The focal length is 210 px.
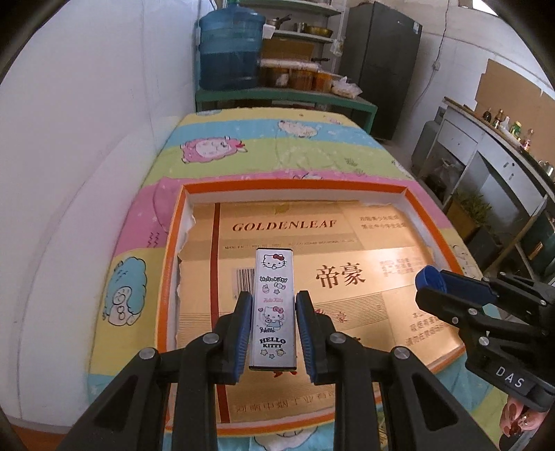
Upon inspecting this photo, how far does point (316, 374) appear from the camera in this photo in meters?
0.07

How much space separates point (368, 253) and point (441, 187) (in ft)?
4.73

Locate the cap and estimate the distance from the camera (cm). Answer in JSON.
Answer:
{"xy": [426, 279], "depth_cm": 13.1}

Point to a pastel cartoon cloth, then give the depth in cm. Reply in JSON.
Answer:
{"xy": [278, 149], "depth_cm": 35.2}

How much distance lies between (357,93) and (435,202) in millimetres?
886

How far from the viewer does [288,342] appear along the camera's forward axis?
0.345 feet

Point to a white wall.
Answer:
(87, 121)

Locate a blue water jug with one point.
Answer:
(229, 52)

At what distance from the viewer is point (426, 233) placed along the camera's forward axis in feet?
0.76

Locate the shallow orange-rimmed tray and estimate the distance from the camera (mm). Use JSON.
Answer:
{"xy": [170, 264], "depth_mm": 161}

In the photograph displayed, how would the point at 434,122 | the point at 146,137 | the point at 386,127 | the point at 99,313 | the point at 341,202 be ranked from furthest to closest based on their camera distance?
the point at 386,127
the point at 434,122
the point at 146,137
the point at 341,202
the point at 99,313

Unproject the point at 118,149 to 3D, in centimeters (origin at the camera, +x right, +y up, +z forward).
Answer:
(-20.6, 12.2, 20.4)

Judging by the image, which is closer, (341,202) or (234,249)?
(234,249)

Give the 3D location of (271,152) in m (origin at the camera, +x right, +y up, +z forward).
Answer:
(-0.006, 0.152, 0.341)

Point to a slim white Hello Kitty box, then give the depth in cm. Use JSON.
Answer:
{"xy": [274, 288], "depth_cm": 12.4}

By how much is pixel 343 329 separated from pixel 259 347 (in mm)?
88

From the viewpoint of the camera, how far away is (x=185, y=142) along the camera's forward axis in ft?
1.19

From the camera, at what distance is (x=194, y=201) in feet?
0.76

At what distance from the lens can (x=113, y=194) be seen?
20.4 cm

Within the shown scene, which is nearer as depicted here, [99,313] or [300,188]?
[99,313]

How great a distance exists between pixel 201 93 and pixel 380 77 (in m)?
1.64

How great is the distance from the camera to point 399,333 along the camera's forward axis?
15.9 centimetres

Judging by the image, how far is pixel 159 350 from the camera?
112 millimetres
